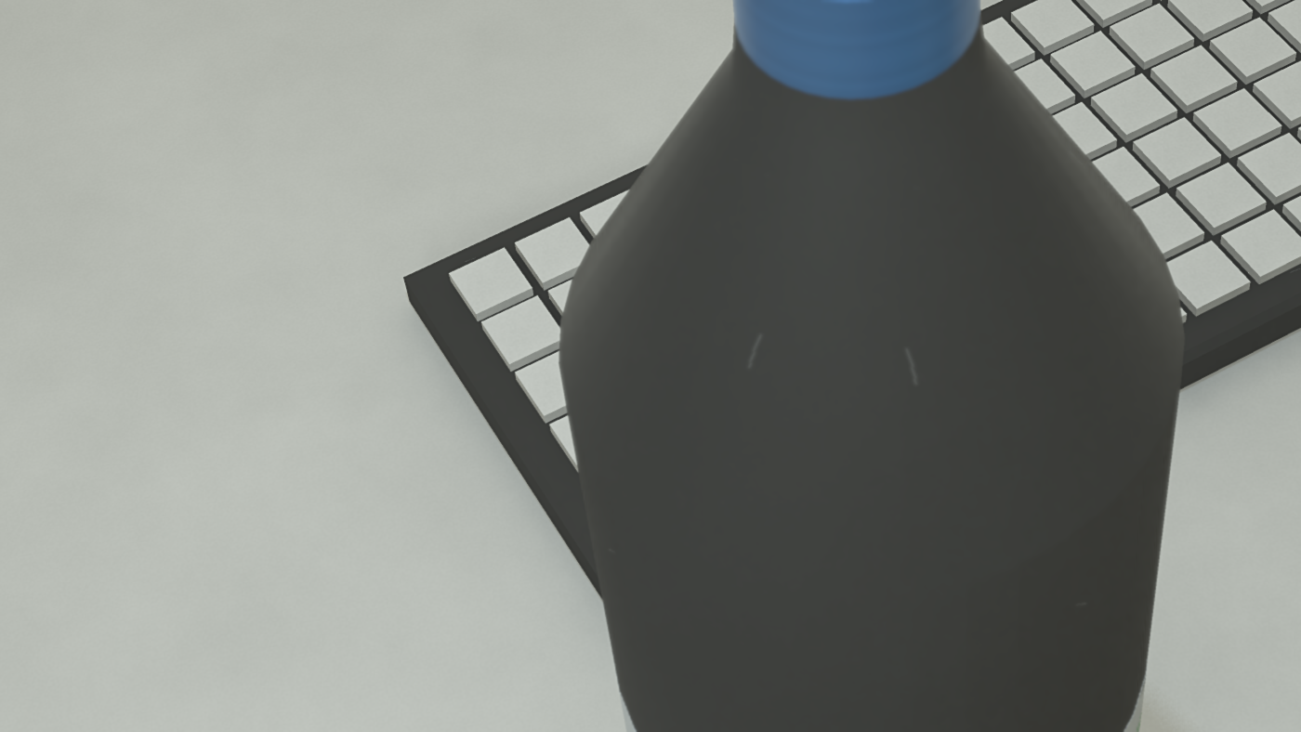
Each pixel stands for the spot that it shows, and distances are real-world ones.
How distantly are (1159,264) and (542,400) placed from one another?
11.47 inches

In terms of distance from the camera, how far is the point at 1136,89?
2.241 ft

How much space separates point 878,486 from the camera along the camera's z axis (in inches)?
13.12

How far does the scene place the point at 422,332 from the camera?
26.60 inches

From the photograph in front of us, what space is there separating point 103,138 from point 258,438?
12.1 cm

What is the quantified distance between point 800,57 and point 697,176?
32 millimetres

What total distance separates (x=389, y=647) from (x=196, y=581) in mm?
54

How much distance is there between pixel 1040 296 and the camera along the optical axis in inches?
13.03

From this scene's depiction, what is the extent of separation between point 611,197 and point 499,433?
76 mm

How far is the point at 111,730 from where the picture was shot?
609 millimetres

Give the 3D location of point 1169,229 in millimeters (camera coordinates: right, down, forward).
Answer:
(131, -34, 653)

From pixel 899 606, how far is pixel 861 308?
0.144 feet

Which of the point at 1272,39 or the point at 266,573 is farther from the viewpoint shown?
the point at 1272,39

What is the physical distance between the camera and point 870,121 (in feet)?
1.019

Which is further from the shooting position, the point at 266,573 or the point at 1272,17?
the point at 1272,17

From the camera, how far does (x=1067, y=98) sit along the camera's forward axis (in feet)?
2.242

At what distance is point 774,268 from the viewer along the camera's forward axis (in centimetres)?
32.5

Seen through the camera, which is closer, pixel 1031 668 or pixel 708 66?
pixel 1031 668

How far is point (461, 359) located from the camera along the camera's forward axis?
0.652 metres

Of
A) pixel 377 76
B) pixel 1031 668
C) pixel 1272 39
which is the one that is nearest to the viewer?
pixel 1031 668

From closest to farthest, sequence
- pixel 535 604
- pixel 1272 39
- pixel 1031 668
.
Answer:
pixel 1031 668, pixel 535 604, pixel 1272 39

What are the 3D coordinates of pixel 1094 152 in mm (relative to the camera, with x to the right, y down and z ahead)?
(115, -55, 672)

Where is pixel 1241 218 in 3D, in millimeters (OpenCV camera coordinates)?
(149, -37, 655)
